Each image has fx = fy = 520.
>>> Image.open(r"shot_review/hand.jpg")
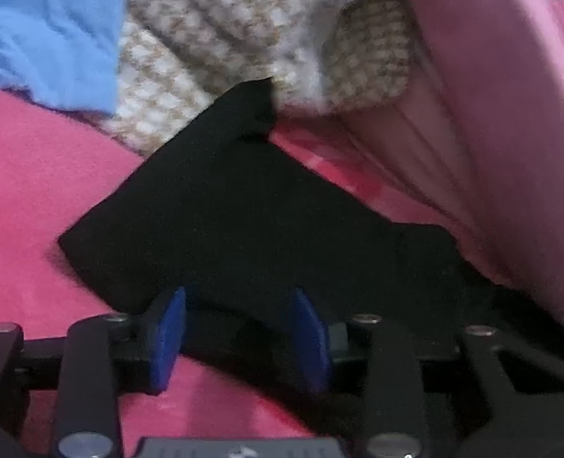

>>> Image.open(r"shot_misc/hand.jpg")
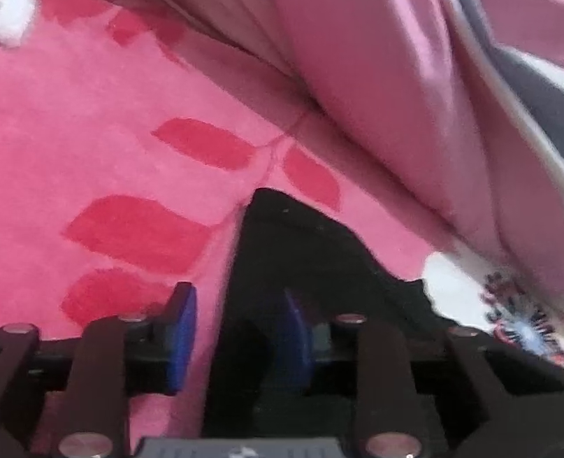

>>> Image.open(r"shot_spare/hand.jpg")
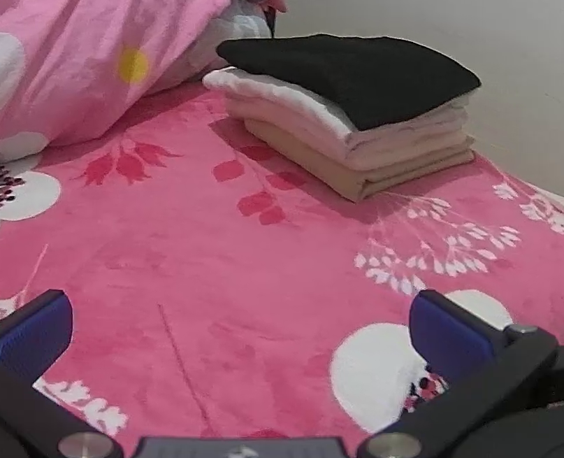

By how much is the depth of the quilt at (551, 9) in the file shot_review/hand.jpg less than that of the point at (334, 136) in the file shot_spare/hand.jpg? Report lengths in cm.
30.9

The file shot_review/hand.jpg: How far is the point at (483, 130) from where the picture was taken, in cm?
30.0

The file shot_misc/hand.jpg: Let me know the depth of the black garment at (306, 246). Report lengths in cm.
21.9

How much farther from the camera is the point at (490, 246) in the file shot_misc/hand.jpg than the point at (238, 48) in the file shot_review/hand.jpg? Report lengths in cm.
13.4

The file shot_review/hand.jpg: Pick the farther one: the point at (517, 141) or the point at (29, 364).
point at (517, 141)

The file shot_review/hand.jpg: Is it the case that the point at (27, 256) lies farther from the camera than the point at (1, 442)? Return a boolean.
true

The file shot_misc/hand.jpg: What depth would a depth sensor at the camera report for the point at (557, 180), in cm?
33.1

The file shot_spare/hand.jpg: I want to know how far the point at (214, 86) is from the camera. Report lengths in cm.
69.6

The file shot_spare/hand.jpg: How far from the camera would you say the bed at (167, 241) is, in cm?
52.3

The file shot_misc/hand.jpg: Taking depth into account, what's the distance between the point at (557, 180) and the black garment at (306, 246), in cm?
21.9

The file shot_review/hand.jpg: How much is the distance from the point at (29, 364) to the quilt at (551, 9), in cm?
30.9

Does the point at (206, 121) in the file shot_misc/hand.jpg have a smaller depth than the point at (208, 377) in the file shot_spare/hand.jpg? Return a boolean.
true

